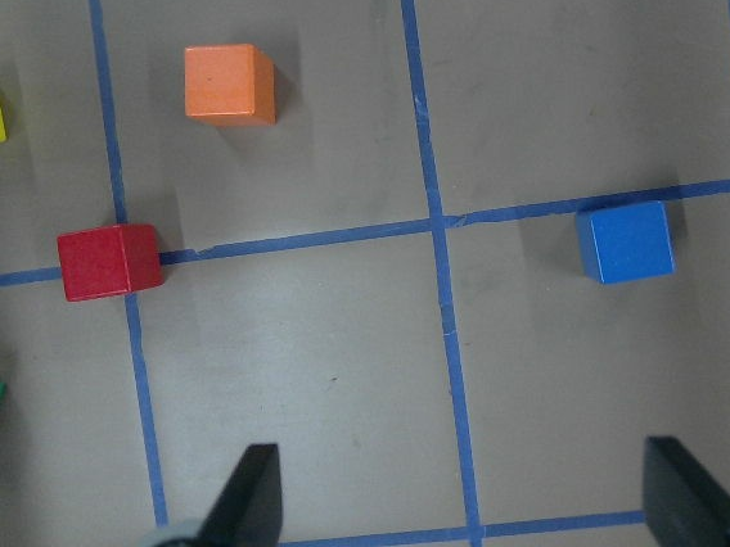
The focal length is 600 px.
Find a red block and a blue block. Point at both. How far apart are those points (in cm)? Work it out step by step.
Red block: at (107, 261), depth ~ 42.0 cm
Blue block: at (623, 239), depth ~ 39.6 cm
Gap across the image ~ 35.5 cm
Depth gap = 42.0 - 39.6 = 2.4 cm
Distance = sqrt(gap across the image**2 + depth gap**2) = sqrt(35.5**2 + 2.4**2) = 35.6 cm
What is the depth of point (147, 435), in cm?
47.4
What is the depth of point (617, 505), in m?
0.451
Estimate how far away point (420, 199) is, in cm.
45.4
